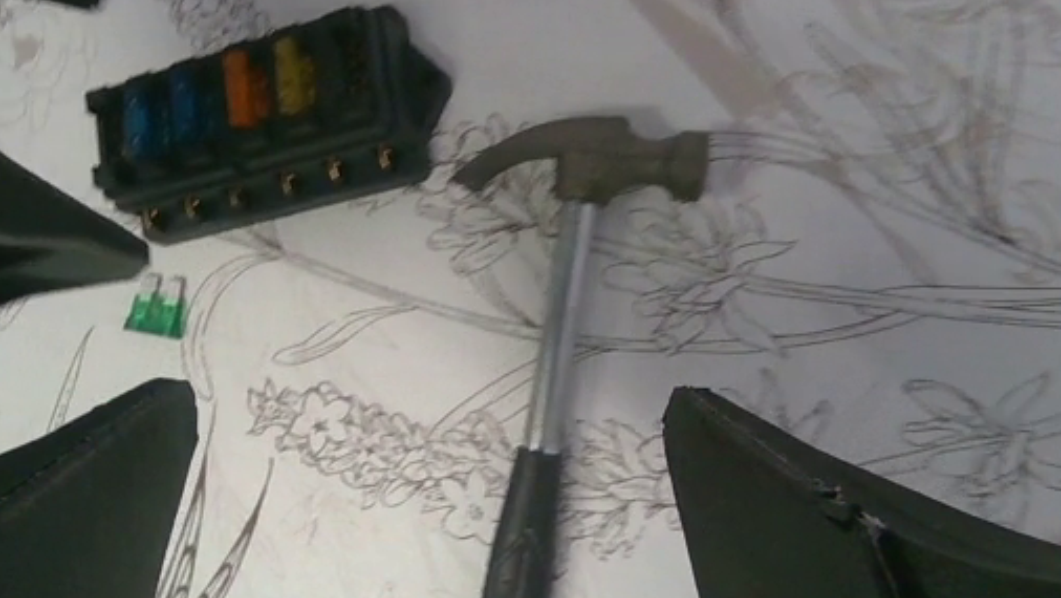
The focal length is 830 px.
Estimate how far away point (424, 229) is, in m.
0.237
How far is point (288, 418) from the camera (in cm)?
24.6
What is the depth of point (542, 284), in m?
0.225
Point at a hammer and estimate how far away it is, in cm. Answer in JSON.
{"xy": [604, 160], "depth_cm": 20.6}
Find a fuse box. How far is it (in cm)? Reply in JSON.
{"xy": [315, 114], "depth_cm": 21.4}
